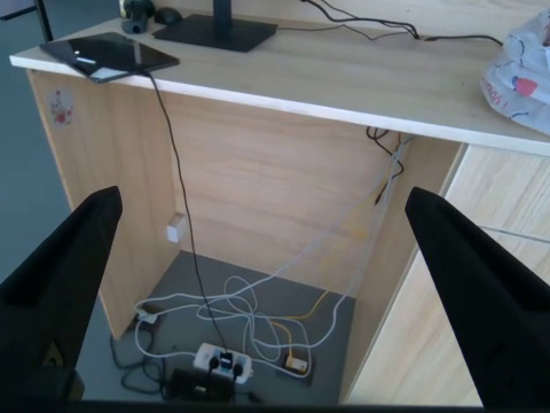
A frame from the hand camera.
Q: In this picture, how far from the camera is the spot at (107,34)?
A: 670 mm
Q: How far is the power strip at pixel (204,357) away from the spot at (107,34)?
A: 860 mm
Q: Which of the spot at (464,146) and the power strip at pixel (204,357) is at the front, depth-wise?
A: the spot at (464,146)
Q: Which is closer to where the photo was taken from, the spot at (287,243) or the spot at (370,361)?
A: the spot at (370,361)
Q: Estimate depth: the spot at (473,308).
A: 100 mm
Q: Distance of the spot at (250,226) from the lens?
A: 1237 mm
